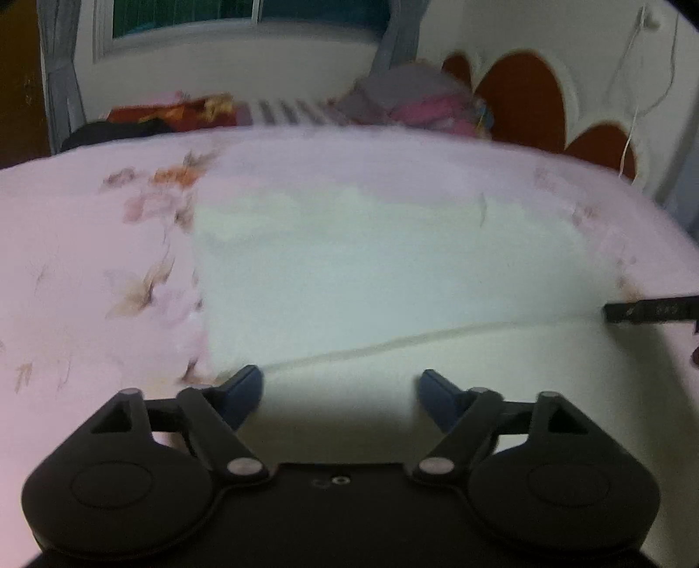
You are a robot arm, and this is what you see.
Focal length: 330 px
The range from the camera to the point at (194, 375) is 5.6 in.
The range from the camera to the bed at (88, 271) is 6.8 in.
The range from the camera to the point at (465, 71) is 54.4 in.
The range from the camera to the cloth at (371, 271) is 8.4 in.
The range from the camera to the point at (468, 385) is 6.4 in.
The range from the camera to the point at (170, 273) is 7.3 in.
